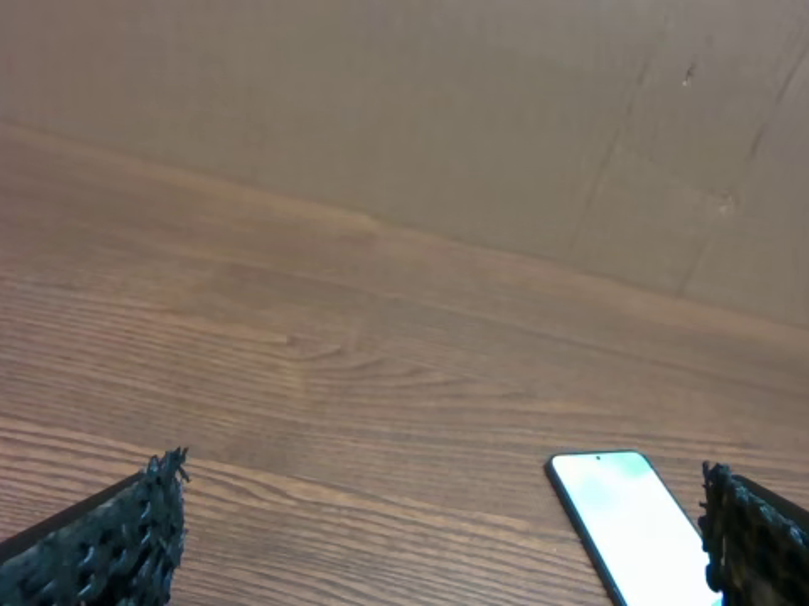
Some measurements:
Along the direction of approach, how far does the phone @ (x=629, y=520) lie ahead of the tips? Around 16.0cm forward.
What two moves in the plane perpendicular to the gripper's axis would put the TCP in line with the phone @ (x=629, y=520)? You'd move 10.6cm to the right and 18.2cm down.
